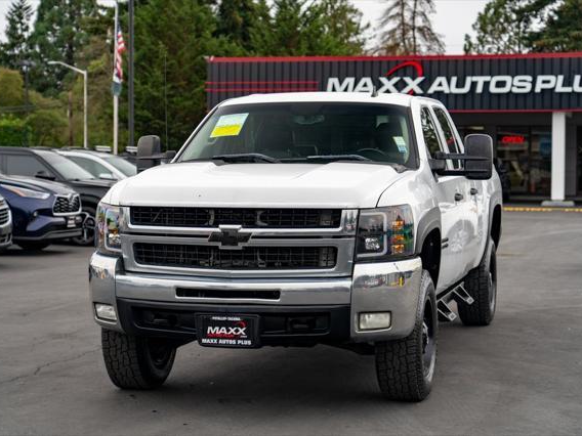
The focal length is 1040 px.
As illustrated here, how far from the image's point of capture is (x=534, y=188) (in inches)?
1761

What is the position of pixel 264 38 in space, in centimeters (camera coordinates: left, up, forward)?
(143, 986, 5686)

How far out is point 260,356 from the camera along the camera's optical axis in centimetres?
815

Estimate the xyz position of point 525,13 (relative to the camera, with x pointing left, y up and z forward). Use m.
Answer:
(-17.71, 15.46, 78.60)

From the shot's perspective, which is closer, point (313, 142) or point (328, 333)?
point (328, 333)

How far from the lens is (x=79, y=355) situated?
8.15m

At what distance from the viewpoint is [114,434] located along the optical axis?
580 centimetres

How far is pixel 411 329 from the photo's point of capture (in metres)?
6.14

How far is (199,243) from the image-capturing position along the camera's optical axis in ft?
20.0

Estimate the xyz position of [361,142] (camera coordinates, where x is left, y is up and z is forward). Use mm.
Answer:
(-496, 532, 7329)

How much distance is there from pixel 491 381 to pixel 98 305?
9.23ft

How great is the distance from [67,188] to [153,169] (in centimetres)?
1111

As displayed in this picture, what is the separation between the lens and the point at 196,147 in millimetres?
7670

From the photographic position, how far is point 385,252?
6.04 metres

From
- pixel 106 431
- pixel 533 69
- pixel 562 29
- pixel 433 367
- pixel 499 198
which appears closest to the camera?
pixel 106 431

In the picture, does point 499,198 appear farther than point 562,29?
No

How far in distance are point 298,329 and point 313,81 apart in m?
33.9

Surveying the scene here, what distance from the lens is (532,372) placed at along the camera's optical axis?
7.63 metres

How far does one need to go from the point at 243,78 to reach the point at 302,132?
1291 inches

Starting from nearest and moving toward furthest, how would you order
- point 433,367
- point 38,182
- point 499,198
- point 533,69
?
point 433,367 < point 499,198 < point 38,182 < point 533,69

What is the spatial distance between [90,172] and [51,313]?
419 inches

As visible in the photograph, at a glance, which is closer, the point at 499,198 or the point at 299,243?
the point at 299,243

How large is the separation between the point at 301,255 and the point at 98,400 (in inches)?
67.3
